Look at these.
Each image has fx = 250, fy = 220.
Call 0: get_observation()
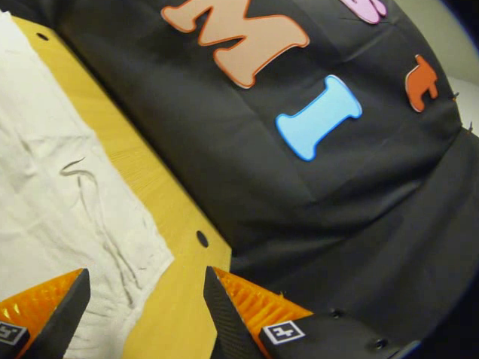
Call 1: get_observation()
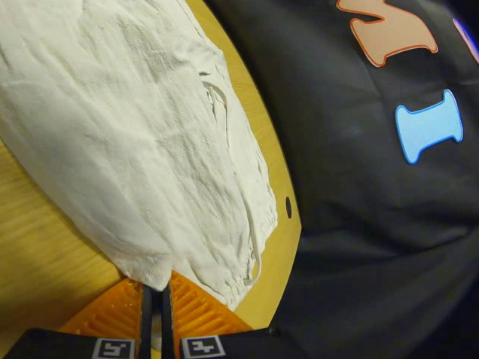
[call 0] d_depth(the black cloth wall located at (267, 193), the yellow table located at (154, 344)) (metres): 0.491
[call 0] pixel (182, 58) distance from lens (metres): 0.645
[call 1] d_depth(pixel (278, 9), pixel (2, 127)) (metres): 0.474
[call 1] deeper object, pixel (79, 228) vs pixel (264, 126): pixel (264, 126)
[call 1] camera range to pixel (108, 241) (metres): 0.105
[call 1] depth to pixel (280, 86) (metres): 0.650
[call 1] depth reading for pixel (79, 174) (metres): 0.095
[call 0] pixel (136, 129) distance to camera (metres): 0.742
